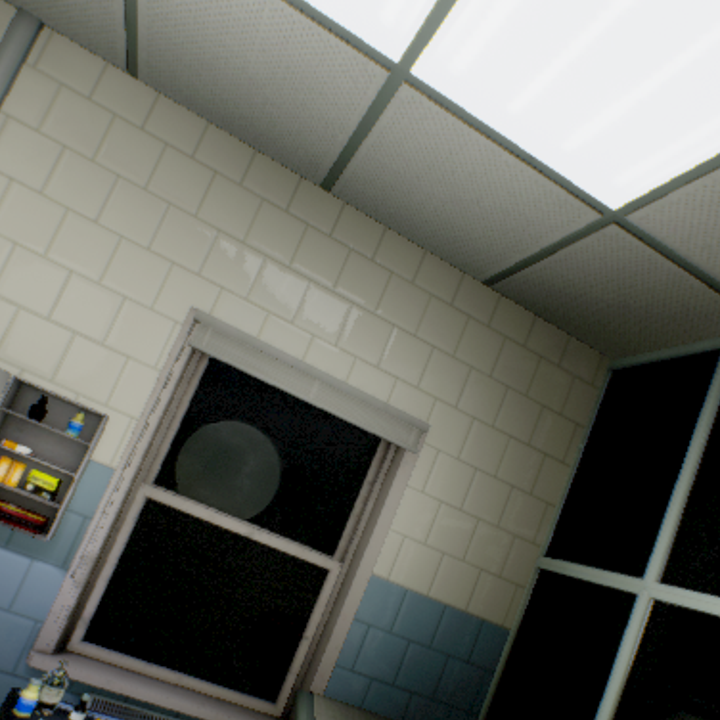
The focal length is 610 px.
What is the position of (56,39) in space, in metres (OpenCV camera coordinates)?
(-1.37, -1.41, 2.99)

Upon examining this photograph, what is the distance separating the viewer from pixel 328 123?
9.16 feet

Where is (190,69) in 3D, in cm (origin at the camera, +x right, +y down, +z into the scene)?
(-73, -120, 283)

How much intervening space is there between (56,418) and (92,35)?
1666mm

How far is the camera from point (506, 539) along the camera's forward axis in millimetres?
3347

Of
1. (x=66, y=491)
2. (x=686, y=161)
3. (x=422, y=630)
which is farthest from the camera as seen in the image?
(x=422, y=630)

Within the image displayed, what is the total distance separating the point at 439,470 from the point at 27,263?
2220 millimetres

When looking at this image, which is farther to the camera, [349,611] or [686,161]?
[349,611]

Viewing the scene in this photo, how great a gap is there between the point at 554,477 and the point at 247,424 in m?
1.77

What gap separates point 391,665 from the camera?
9.87 feet

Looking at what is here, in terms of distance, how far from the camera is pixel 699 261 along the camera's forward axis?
2.64 metres

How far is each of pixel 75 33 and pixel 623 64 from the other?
7.51 feet

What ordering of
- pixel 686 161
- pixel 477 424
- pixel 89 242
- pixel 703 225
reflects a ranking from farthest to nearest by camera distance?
pixel 477 424 → pixel 89 242 → pixel 703 225 → pixel 686 161

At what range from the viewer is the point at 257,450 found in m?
3.15

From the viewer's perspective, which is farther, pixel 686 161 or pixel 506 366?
pixel 506 366

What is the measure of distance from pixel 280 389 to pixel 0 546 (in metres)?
1.44

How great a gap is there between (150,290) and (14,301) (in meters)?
0.58

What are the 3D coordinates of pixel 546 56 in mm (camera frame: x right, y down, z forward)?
(566, -901, 2083)

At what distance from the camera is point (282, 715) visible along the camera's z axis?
2868 mm

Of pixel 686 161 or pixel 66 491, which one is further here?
pixel 66 491

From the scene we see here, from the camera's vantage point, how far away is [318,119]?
2.79 metres

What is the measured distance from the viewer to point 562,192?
2602 millimetres

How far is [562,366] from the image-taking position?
364cm
